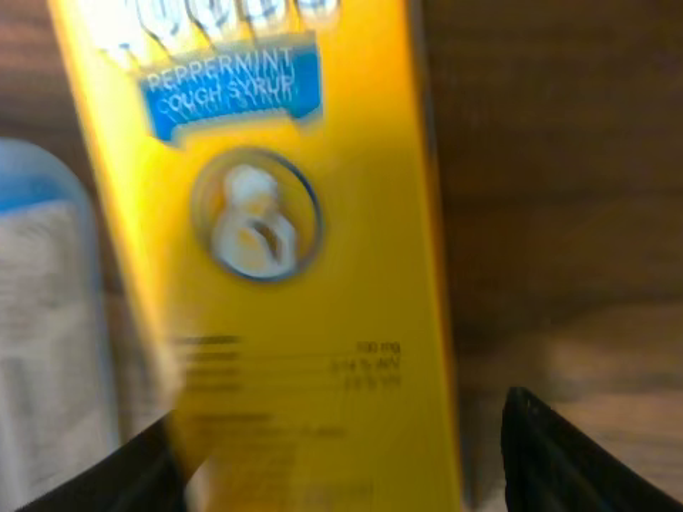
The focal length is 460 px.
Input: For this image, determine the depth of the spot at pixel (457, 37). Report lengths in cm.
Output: Roughly 9.9 cm.
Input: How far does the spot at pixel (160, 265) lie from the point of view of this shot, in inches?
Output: Roughly 2.5 in.
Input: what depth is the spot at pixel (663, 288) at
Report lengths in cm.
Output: Roughly 10.4 cm.
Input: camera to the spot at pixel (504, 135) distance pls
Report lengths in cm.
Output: Roughly 10.2 cm.
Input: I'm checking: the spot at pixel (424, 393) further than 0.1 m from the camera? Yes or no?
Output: No.
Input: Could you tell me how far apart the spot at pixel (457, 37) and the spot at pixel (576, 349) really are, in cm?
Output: Roughly 7.9 cm.
